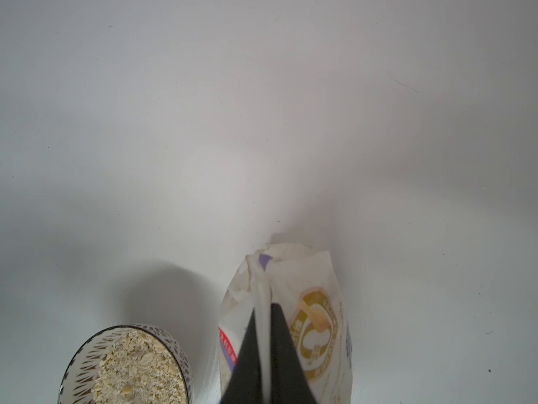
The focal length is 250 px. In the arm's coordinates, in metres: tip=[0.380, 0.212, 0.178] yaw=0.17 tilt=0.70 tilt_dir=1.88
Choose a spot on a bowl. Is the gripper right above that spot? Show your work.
Bowl: at (81, 371)
Spot straight below the gripper: (290, 273)
Error right in the image ≈ -0.184 m
Error up in the image ≈ -0.076 m
Image right, in the arm's axes = (cos(yaw), sin(yaw)) = (cos(0.17), sin(0.17)) = (0.986, 0.169)
Image up, in the arm's axes = (-sin(yaw), cos(yaw)) = (-0.169, 0.986)
Move = error right * image right + error up * image up = -0.184 * (0.986, 0.169) + (-0.076) * (-0.169, 0.986) = (-0.169, -0.106) m
New position = tip + move = (0.380, 0.212) + (-0.169, -0.106) = (0.211, 0.106) m
Length of the move = sqrt((-0.169)^2 + (-0.106)^2) = 0.199 m
Lined up (within 0.02 m)? 0.199 >= 0.02, so no
